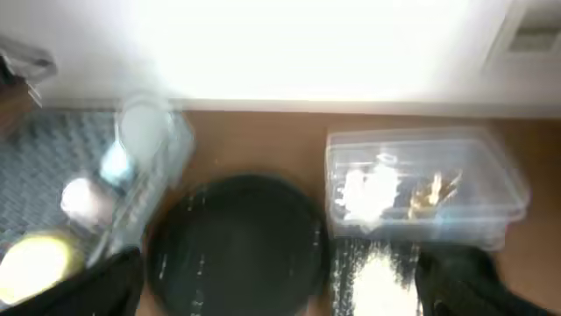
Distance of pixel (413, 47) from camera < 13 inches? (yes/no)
No.

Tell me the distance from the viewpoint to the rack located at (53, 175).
27.9 inches.

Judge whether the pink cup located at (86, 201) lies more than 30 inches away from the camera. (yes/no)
No.

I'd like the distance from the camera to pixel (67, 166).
28.5 inches.

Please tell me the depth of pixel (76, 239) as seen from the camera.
23.5 inches.

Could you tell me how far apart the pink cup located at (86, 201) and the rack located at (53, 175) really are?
9.1 inches.

